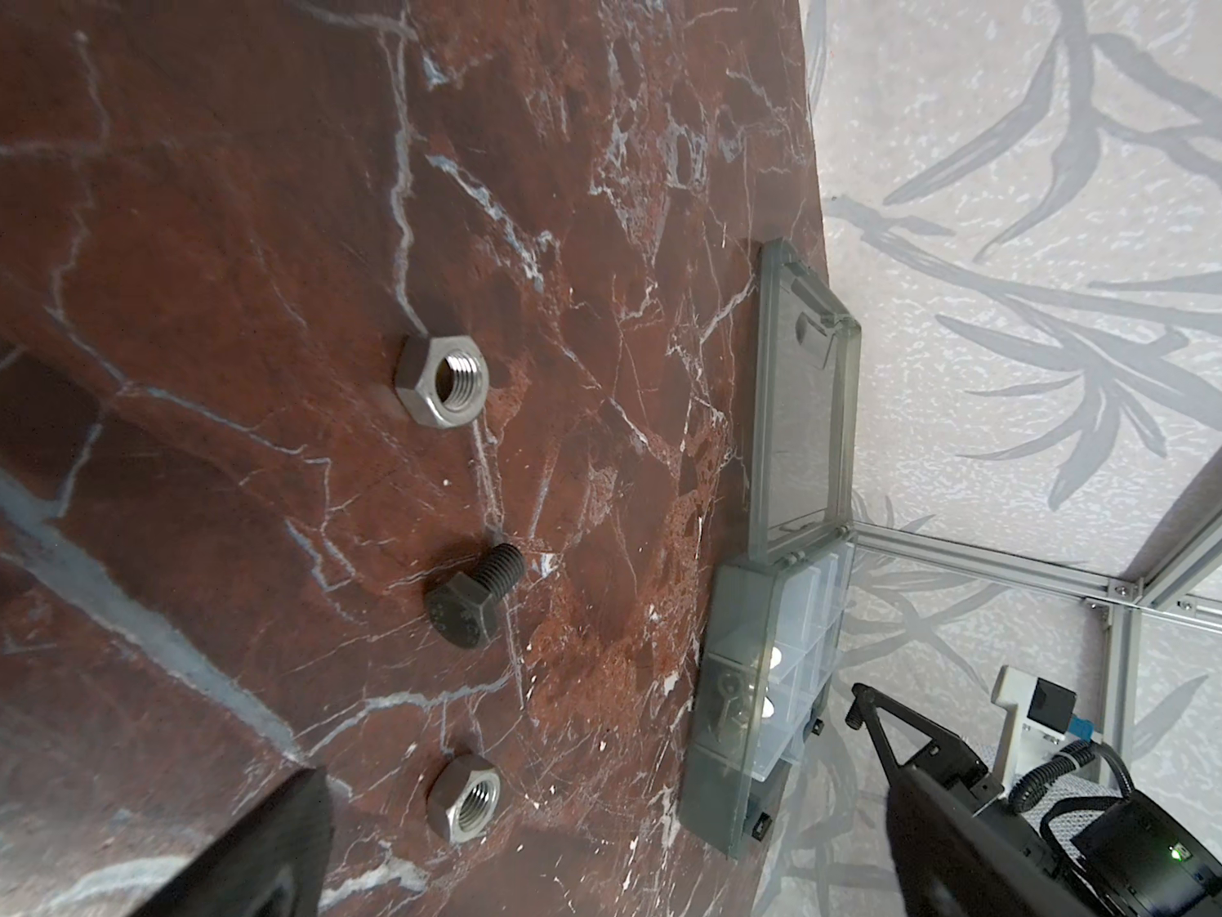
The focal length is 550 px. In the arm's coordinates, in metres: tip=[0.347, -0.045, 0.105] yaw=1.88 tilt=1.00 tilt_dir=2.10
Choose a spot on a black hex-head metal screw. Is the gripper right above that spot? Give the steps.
Black hex-head metal screw: at (461, 604)
Where the gripper would land: (301, 638)
Error right in the image ≈ 0.038 m
Error up in the image ≈ -0.003 m
Image right, in the arm's axes = (cos(yaw), sin(yaw)) = (cos(1.88), sin(1.88)) = (-0.304, 0.953)
Image up, in the arm's axes = (-sin(yaw), cos(yaw)) = (-0.953, -0.304)
Move = error right × image right + error up × image up = 0.038 × (-0.304, 0.953) + (-0.003) × (-0.953, -0.304) = (-0.009, 0.037) m
Goal = tip + move = (0.347, -0.045) + (-0.009, 0.037) = (0.338, -0.008) m
Length of the move = √((-0.009)² + 0.037²) = 0.038 m
Lined up (within 0.02 m)? 0.038 ≥ 0.02, so no
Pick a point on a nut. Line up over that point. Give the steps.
Nut: at (439, 379)
Where the gripper would land: (301, 638)
Error right in the image ≈ 0.043 m
Error up in the image ≈ 0.059 m
Image right, in the arm's axes = (cos(yaw), sin(yaw)) = (cos(1.88), sin(1.88)) = (-0.304, 0.953)
Image up, in the arm's axes = (-sin(yaw), cos(yaw)) = (-0.953, -0.304)
Move = error right × image right + error up × image up = 0.043 × (-0.304, 0.953) + 0.059 × (-0.953, -0.304) = (-0.069, 0.023) m
Goal = tip + move = (0.347, -0.045) + (-0.069, 0.023) = (0.278, -0.022) m
Length of the move = √((-0.069)² + 0.023²) = 0.073 m
Lined up before moving (within 0.02 m)? 0.073 ≥ 0.02, so no
